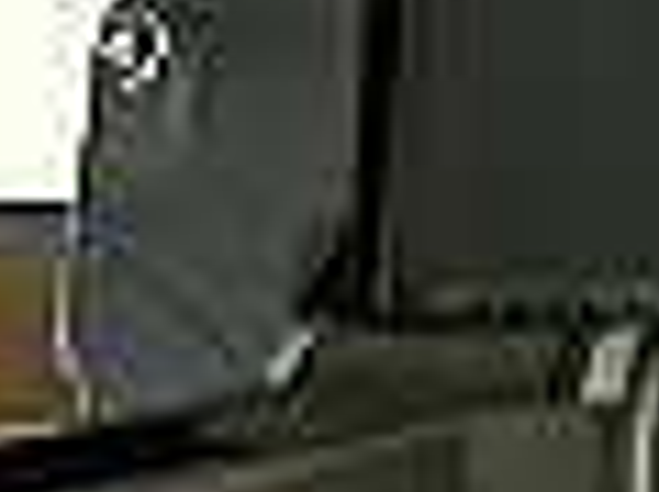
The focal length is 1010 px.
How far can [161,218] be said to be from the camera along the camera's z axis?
65.2cm

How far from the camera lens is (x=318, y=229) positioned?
578mm

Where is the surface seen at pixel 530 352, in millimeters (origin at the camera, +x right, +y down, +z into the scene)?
(81, 42, 409)

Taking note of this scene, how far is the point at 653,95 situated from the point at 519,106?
77 mm

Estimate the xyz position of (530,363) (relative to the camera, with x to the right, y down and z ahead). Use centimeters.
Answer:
(8.0, 4.6, 40.4)

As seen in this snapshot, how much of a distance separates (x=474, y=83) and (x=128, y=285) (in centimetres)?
24.7

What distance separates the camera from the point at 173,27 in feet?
2.17

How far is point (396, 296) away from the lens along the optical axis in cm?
57.2

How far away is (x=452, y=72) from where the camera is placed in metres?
0.59

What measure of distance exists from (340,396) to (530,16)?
25.6 centimetres

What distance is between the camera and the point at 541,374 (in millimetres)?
399

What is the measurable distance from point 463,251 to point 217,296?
0.15 metres

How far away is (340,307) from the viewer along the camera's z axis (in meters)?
0.55

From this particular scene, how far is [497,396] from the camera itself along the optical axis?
0.40 metres

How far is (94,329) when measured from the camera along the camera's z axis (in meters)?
0.68

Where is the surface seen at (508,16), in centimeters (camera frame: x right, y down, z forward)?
(10.4, -13.3, 57.3)

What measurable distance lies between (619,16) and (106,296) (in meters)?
0.37

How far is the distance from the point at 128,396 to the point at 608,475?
0.35 m
